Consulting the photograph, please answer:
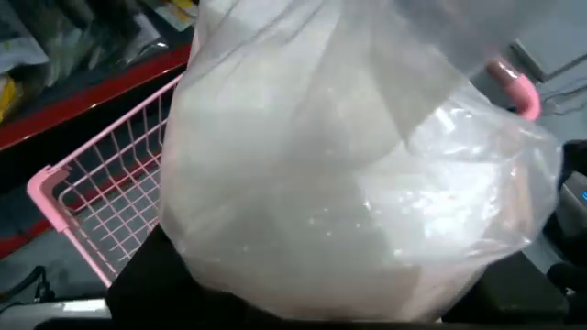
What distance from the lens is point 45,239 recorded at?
2.957ft

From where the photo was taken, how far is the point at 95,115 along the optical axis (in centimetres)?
67.6

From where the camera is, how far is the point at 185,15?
71.2cm

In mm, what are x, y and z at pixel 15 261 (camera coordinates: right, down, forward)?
(-802, 278, 866)

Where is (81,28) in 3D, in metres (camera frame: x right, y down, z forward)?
(-0.428, -0.279, 0.604)

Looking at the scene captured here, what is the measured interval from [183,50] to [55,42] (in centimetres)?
24.4

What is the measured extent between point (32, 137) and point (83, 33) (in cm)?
23.8

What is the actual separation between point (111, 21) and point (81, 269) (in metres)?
0.732

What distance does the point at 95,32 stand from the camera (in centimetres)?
61.6

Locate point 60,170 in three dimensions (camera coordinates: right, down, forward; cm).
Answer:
(-28.7, 0.6, 37.0)

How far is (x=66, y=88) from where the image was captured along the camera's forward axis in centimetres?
61.2

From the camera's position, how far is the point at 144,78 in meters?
0.690

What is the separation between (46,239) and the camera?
902 millimetres

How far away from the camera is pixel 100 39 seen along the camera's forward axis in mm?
620

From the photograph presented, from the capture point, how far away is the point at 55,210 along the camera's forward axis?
1.216ft

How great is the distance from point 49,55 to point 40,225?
57.2cm
